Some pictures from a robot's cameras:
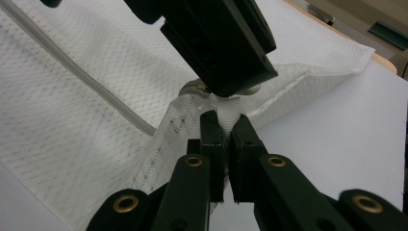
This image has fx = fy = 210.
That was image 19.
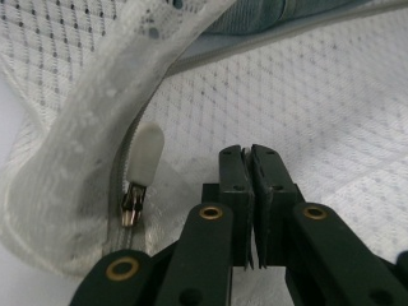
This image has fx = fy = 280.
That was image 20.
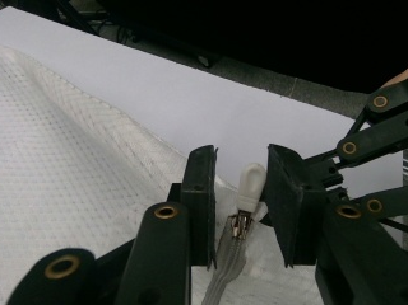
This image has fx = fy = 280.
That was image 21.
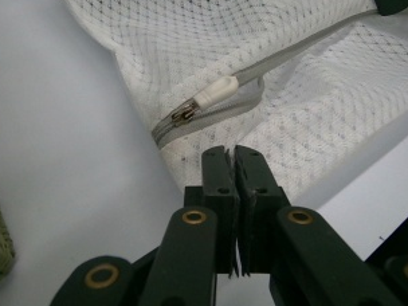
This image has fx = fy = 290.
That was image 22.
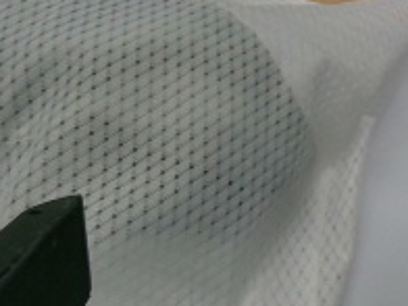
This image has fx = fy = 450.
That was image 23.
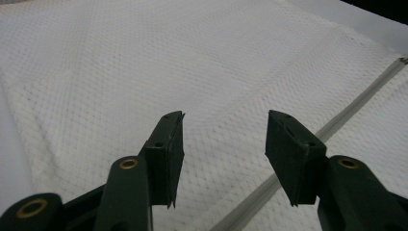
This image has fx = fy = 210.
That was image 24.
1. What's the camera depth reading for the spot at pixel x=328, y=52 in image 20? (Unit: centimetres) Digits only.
15.3
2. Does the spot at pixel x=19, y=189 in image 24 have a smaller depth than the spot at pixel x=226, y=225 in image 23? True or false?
True
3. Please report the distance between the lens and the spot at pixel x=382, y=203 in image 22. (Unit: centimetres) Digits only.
14.8
